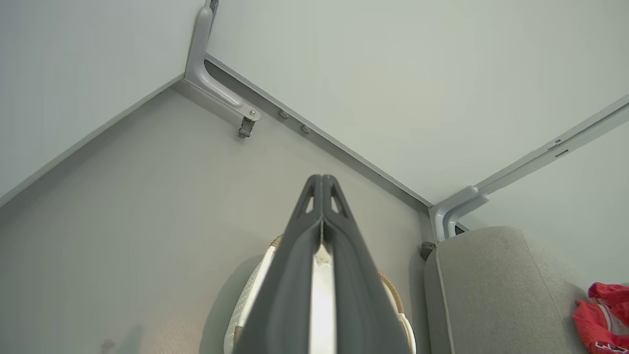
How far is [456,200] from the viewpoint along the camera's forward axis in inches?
33.38

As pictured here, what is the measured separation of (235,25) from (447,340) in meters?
0.92

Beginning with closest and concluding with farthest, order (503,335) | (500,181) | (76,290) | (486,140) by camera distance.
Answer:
(76,290), (503,335), (486,140), (500,181)

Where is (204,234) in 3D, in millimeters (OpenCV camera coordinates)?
(-222, 132, 482)

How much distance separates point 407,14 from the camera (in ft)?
1.73

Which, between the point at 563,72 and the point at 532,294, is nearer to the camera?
the point at 532,294

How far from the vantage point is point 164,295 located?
1.289 feet

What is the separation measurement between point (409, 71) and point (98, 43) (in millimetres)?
610

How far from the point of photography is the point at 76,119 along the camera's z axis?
0.34 metres

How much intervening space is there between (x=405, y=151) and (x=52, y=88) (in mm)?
783

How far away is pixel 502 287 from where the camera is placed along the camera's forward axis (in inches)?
19.51

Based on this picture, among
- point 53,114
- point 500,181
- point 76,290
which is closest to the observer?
point 53,114

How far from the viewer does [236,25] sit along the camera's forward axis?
0.61 m

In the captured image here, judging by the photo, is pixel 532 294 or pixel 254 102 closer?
pixel 532 294

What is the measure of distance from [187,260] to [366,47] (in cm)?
61.0

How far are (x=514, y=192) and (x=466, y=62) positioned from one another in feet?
1.70

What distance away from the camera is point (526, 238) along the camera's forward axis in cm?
55.0

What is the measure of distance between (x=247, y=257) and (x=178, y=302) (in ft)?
0.47

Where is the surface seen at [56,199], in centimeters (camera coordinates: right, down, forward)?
(-43.3, 5.1, 38.2)

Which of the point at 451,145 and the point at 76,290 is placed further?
the point at 451,145

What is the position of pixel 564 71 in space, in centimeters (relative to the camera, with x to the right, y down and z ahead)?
(58.3, -22.9, 53.2)

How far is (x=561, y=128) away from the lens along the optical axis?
0.62m

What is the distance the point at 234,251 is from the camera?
0.49 metres
